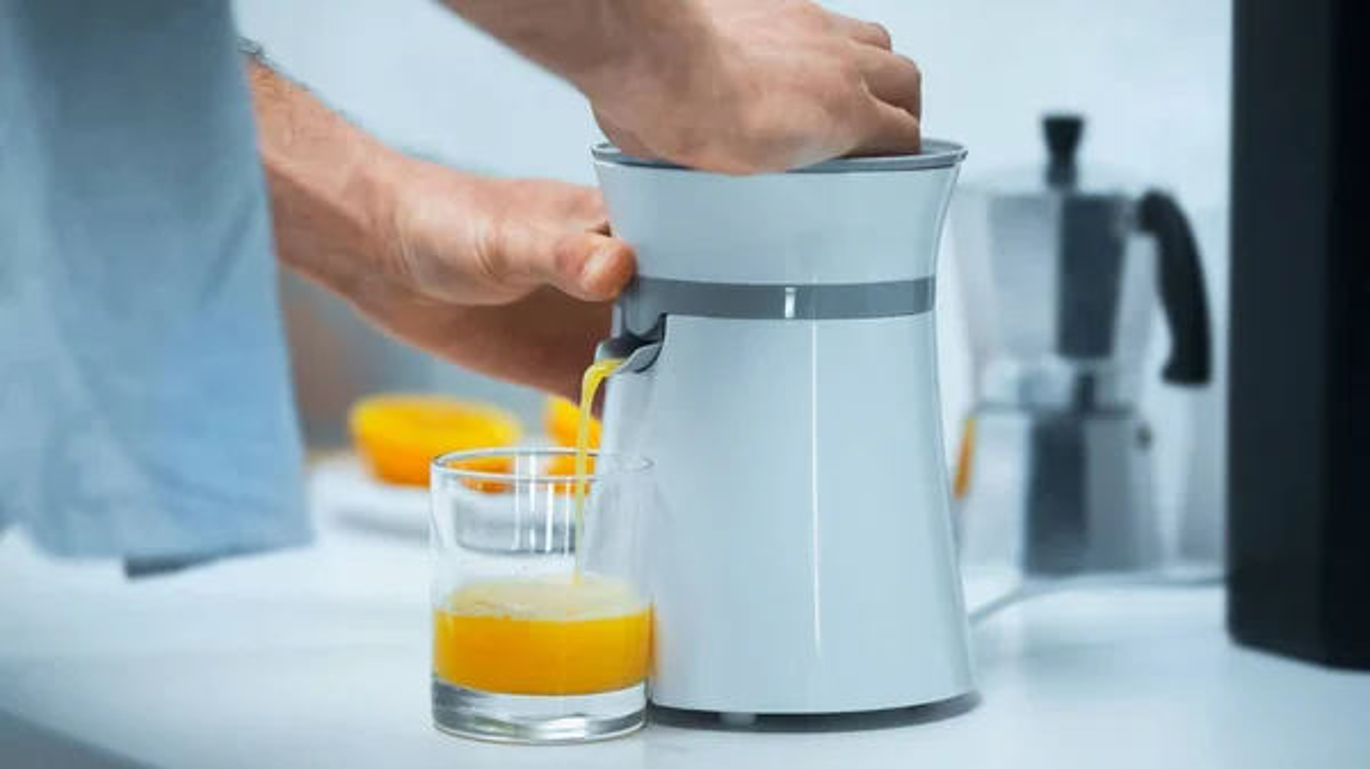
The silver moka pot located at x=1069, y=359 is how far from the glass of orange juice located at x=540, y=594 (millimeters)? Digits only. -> 512
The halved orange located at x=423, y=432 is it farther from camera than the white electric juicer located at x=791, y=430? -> yes
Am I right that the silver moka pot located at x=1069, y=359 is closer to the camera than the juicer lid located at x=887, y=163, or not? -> no
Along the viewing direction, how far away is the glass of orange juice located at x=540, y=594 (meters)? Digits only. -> 1.211
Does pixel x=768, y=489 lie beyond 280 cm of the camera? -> no
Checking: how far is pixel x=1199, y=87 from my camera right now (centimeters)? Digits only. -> 170.2
